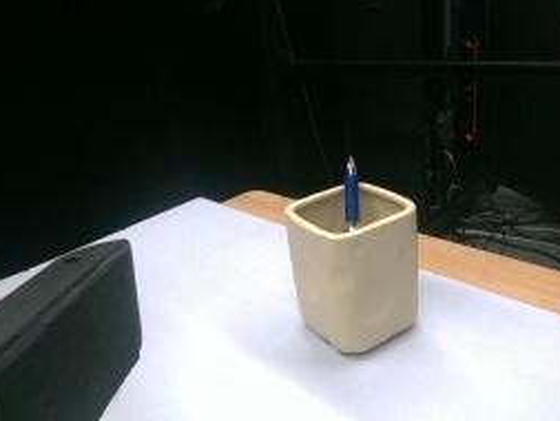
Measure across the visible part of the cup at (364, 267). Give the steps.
Actual size ~ 9.5 cm
Edges: (292, 270), (416, 265)
Size in pixels = sqrt((416 - 292)**2 + (270 - 265)**2) = 124 px
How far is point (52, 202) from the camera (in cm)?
117.2
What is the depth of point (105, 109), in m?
1.232
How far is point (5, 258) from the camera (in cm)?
111.3
